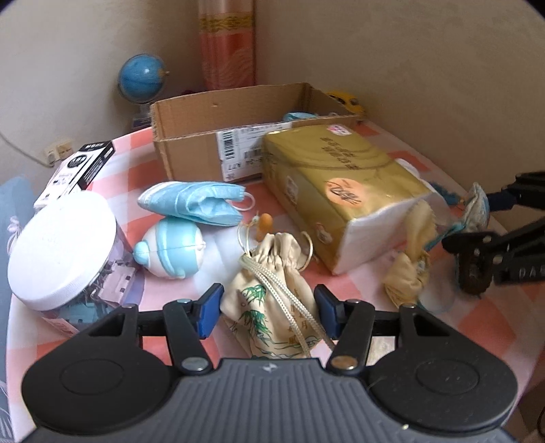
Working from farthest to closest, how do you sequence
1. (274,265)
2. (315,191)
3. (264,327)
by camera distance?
(315,191) > (274,265) > (264,327)

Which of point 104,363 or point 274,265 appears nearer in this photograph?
point 104,363

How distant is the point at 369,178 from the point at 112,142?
1.334ft

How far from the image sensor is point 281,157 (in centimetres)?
20.9

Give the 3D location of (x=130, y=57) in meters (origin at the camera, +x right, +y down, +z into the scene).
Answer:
(-0.617, -0.762, 0.810)

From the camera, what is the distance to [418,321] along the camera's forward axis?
0.076m

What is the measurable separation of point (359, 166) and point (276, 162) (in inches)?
2.88

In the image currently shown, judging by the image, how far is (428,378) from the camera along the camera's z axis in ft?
0.153

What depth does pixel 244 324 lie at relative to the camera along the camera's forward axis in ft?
0.423

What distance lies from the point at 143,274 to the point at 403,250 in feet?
0.736

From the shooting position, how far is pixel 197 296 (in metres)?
0.178

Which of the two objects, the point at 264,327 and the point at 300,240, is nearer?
the point at 264,327

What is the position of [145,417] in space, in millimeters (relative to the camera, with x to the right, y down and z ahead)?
(-27, 41, 39)

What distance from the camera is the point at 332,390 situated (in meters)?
0.050

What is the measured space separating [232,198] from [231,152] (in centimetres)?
5.9

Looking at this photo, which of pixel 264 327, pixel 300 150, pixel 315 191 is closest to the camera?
pixel 264 327

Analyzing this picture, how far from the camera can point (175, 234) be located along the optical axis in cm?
16.4

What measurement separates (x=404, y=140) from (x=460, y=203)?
16.5 cm

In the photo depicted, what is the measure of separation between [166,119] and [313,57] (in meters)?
0.401

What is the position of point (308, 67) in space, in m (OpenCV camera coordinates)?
(0.095, -0.394, 0.524)

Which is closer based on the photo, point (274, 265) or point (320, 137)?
point (274, 265)

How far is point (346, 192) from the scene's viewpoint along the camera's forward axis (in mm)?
167

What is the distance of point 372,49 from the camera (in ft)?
1.124
